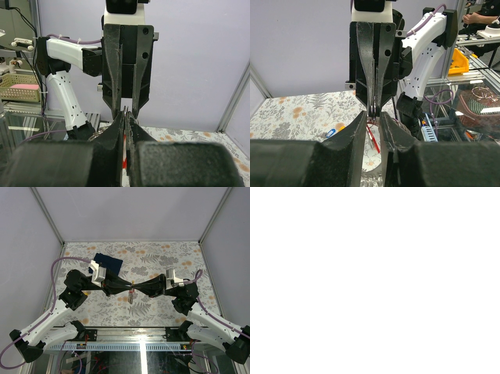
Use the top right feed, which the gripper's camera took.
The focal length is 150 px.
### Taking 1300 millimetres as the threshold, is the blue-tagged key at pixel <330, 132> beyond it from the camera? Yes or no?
no

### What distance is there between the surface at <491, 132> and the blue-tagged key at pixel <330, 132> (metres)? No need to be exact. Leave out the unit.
0.62

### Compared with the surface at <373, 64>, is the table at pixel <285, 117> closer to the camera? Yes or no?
no

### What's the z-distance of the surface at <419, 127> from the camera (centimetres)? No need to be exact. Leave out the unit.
60

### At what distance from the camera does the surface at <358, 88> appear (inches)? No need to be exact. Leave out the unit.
8

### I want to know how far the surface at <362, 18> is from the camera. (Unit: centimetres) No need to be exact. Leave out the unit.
20

